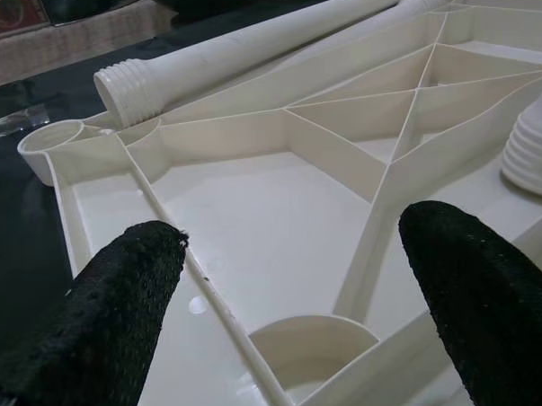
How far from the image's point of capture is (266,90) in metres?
0.310

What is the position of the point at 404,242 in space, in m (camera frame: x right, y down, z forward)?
(0.037, 0.011, 0.103)

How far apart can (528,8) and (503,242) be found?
445mm

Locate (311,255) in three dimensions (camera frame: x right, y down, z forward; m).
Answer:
(0.021, 0.028, 0.195)

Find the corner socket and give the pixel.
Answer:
(315, 347)

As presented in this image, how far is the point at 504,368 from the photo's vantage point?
6.4 cm

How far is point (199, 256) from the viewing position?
0.691 ft

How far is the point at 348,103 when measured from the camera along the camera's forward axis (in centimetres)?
27.5

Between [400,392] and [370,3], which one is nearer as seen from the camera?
[400,392]

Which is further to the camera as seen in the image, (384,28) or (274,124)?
(384,28)

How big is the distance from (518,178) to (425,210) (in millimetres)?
154

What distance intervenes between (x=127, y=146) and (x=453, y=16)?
0.353 meters

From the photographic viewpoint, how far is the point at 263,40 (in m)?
0.320

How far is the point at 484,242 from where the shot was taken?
2.91 inches

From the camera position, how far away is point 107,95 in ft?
0.904

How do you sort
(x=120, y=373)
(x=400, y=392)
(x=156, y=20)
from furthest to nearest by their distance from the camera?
(x=156, y=20), (x=400, y=392), (x=120, y=373)

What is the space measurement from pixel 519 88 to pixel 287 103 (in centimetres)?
16.7

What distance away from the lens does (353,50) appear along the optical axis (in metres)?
0.343
